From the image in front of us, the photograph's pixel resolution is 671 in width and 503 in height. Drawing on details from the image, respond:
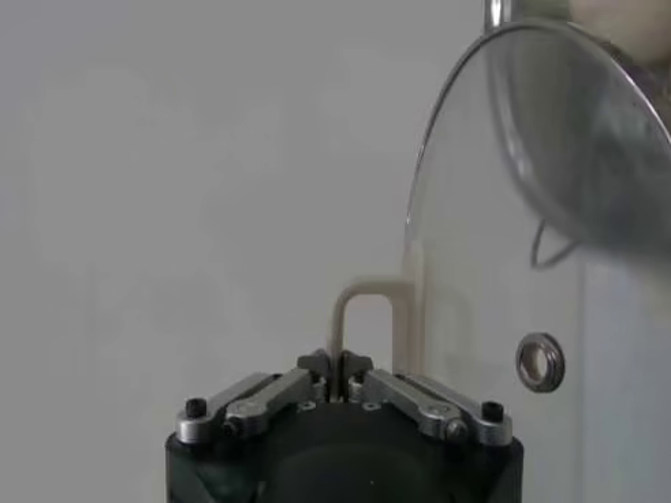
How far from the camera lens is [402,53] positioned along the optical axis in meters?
0.56

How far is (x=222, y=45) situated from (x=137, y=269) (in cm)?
30.7

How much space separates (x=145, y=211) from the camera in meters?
0.56

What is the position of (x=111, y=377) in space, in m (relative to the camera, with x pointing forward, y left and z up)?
(0.563, 0.291, -0.164)

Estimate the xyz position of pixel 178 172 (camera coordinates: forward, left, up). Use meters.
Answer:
(0.566, 0.203, 0.101)

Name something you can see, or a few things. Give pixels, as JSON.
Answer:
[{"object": "lid", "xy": [510, 259]}]

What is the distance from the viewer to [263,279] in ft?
1.86

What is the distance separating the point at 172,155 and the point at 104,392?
0.32m

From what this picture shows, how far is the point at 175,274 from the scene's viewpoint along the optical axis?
0.56 meters

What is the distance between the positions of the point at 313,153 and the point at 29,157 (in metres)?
0.37

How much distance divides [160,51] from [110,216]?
0.22m

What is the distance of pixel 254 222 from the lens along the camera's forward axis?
56.9 centimetres

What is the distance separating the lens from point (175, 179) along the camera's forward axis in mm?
565

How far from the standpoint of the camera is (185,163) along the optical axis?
1.857 feet

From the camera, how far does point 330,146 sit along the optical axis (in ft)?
1.86
